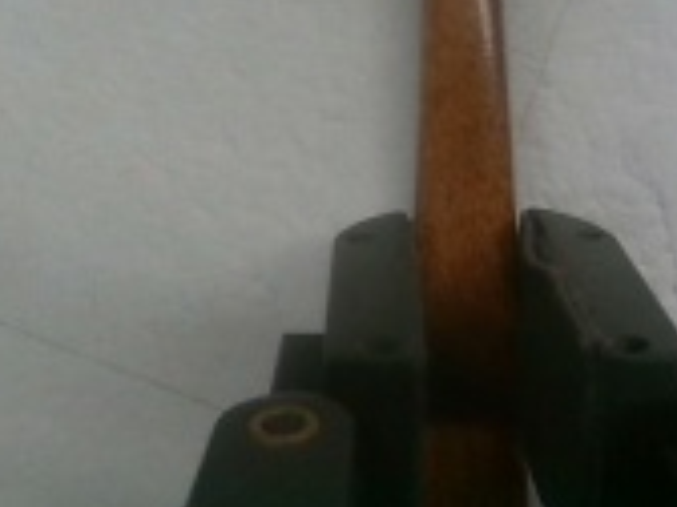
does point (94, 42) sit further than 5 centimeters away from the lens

yes

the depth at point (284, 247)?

11.3 centimeters

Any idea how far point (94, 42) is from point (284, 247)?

3.7 centimeters

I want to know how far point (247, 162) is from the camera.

11.4 centimeters

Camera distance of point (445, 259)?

9.2 centimeters

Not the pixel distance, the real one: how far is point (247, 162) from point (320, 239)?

1.4 centimeters

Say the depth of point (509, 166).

9.4 centimeters

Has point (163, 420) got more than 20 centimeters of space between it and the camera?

no

